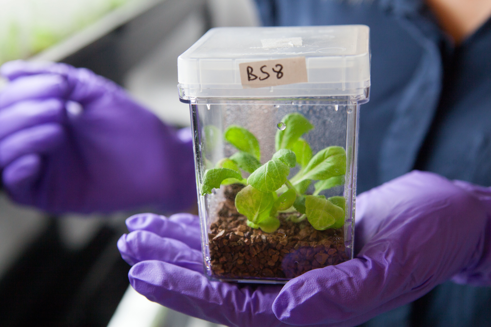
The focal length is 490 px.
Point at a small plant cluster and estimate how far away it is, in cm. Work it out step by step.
Position in the image: (275, 177)
Endpoints: (217, 163), (343, 198)
Apparent size = √((343 − 217)² + (198 − 163)²) = 131 px
Real size ≈ 5.7 cm
Distance = focal length × real size ÷ apparent size = 490 × 5.7 ÷ 131 = 21.3 cm
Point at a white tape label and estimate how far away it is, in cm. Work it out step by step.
Position in the image: (273, 72)
Endpoints: (240, 75), (306, 69)
Apparent size = √((306 − 240)² + (75 − 69)²) = 66 px
Real size ≈ 2.6 cm
Distance = focal length × real size ÷ apparent size = 490 × 2.6 ÷ 66 = 19.3 cm
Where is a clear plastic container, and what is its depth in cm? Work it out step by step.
Position in the image: (276, 146)
Endpoints: (268, 282), (282, 29)
Apparent size = √((282 − 268)² + (282 − 29)²) = 253 px
Real size ≈ 11.2 cm
Distance = focal length × real size ÷ apparent size = 490 × 11.2 ÷ 253 = 21.7 cm
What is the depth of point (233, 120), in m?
0.24
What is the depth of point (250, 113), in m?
0.23
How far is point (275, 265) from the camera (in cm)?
22.1
